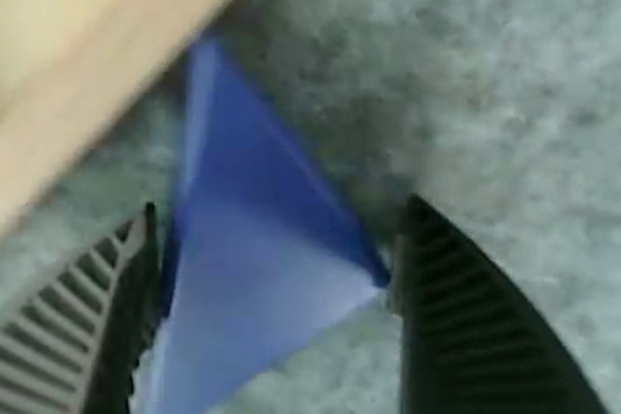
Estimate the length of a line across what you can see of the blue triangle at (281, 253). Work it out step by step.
True span ≈ 3.2 cm
Endpoints: (172, 239), (382, 266)
Span in the image = sqrt((382 - 172)^2 + (266 - 239)^2) = 212 px
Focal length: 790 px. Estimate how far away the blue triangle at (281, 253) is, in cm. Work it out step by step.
Distance from the camera = focal length * true span / span in the image = 790 * 3.2 / 212 = 11.9 cm
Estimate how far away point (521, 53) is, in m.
0.108
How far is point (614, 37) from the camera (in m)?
0.107
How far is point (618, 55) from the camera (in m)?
0.108
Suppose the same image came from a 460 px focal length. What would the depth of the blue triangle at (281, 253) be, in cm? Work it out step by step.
Distance from the camera = focal length * true span / span in the image = 460 * 3.2 / 212 = 6.9 cm
